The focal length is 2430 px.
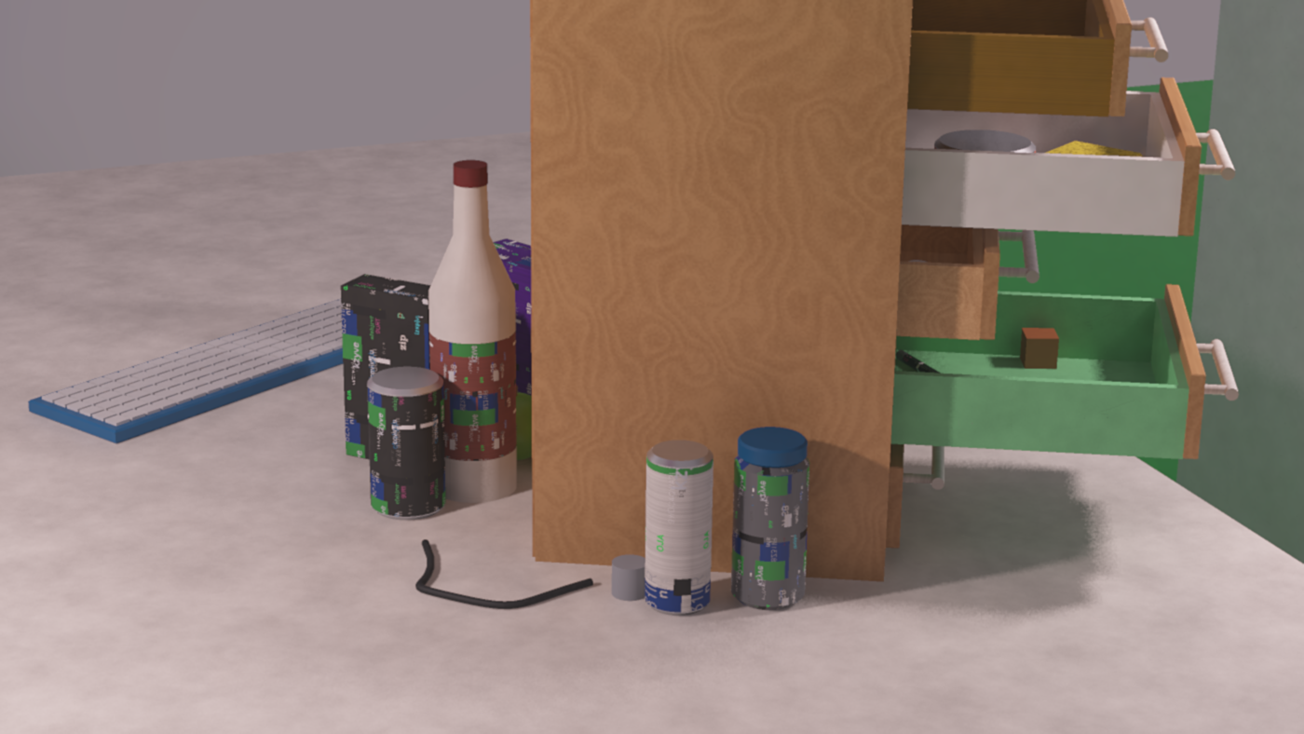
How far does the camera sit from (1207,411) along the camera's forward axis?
14.120 ft

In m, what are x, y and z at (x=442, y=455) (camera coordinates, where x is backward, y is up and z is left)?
(-2.128, -0.078, 0.183)

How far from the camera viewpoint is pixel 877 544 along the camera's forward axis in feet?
6.58

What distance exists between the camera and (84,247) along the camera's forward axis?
2.88 meters

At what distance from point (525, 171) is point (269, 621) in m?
1.38

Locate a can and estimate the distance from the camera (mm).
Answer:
(406, 442), 2097 mm

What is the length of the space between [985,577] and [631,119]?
19.22 inches

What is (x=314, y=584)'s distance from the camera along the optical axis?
2.00 meters

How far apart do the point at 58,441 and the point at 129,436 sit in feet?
0.22

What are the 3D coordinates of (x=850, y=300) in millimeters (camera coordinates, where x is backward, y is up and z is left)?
(-1939, 53, -159)

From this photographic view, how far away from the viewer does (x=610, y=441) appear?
2.00 metres

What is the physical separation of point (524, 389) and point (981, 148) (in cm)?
52.9

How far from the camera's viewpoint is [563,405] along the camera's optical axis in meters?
2.00

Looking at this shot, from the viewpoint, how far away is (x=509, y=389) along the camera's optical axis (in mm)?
2148

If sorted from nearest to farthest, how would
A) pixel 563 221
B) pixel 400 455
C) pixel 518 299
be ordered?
pixel 563 221 < pixel 400 455 < pixel 518 299

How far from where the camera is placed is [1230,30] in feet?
13.48

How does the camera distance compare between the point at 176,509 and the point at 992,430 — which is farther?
the point at 176,509

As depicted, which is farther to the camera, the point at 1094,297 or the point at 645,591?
the point at 1094,297
